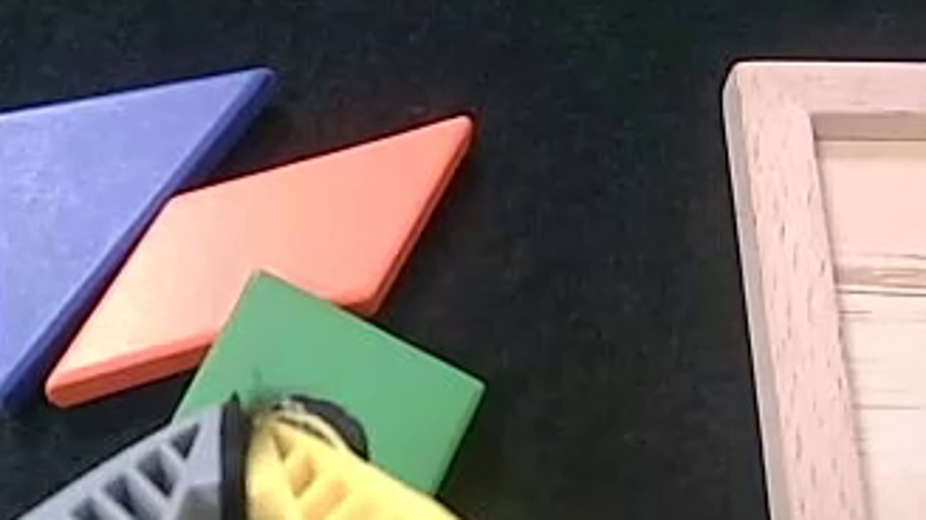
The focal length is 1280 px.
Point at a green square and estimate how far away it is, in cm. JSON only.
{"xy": [343, 380], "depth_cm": 16.9}
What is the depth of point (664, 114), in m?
0.200
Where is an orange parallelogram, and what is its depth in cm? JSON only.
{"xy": [263, 255], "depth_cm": 18.3}
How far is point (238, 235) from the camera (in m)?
0.184
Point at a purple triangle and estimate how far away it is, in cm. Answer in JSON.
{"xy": [86, 202], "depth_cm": 18.7}
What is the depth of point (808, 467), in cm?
17.1
